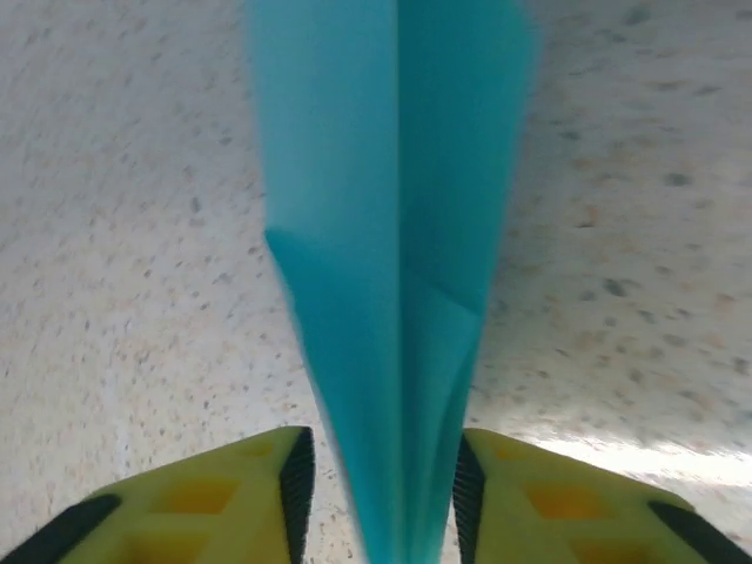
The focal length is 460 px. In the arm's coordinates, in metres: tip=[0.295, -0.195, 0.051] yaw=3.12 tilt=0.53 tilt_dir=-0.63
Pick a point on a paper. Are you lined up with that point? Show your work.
Paper: at (390, 102)
Where the gripper would land: (439, 386)
Error right in the image ≈ -0.016 m
Error up in the image ≈ 0.076 m
Image right, in the arm's axes = (cos(yaw), sin(yaw)) = (cos(3.12), sin(3.12)) = (-1.000, 0.022)
Image up, in the arm's axes = (-sin(yaw), cos(yaw)) = (-0.022, -1.000)
Move = error right × image right + error up × image up = -0.016 × (-1.000, 0.022) + 0.076 × (-0.022, -1.000) = (0.014, -0.076) m
New position = tip + move = (0.295, -0.195) + (0.014, -0.076) = (0.309, -0.271) m
Distance to move = √(0.014² + (-0.076)²) = 0.077 m
Lined up (within 0.02 m)? 0.077 ≥ 0.02, so no
